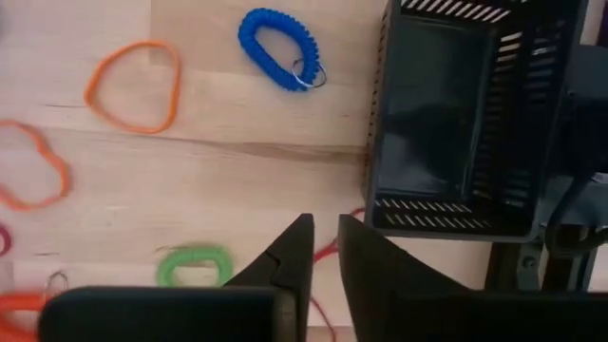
Give the lateral move that would center the gripper on the green coil located at (194, 264). Answer: It's 8.8 centimetres left.
The green coil located at (194, 264) is how far from the camera? Answer: Maybe 22.2 centimetres.
gripper to the blue coil located at (280, 47): go left or go right? Answer: left
